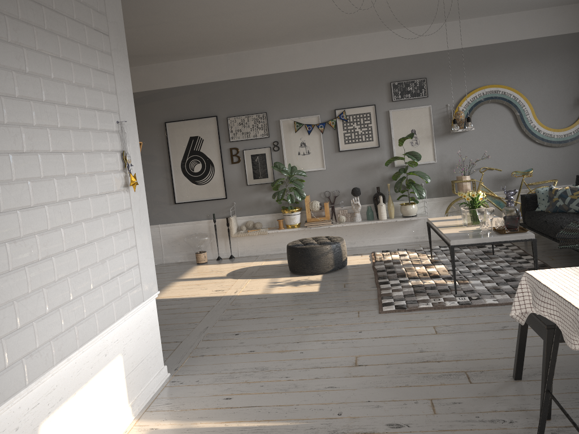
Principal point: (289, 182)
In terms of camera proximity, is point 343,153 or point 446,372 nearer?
point 446,372

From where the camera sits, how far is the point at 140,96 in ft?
24.7

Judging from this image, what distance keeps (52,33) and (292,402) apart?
2.38 meters

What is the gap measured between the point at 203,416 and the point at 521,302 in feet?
5.99

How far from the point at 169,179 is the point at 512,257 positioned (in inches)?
190

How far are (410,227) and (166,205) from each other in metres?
3.64

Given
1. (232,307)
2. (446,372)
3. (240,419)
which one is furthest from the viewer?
(232,307)

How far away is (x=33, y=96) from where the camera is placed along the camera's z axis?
2.28 m

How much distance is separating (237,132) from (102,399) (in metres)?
5.08

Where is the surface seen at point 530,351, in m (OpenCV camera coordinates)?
(1.54, 1.08, 3.19)

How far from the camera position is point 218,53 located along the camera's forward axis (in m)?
7.26

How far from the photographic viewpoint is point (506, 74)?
6833mm

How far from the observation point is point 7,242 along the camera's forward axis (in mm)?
2028

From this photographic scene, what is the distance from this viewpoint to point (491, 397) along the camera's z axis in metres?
2.69

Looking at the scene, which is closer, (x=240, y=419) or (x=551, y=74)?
(x=240, y=419)

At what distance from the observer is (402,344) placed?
3.53 metres

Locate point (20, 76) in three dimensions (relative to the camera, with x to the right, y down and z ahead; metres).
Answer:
(-1.19, -0.47, 2.20)

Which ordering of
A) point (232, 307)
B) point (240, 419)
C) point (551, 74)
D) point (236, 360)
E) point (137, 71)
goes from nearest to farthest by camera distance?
point (240, 419) → point (236, 360) → point (232, 307) → point (551, 74) → point (137, 71)

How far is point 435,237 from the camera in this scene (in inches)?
279

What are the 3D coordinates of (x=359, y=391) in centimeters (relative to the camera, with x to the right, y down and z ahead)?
(41, 122, 292)

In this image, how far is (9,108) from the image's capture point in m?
2.11

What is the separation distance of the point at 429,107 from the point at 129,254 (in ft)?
16.8

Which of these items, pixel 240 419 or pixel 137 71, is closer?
pixel 240 419
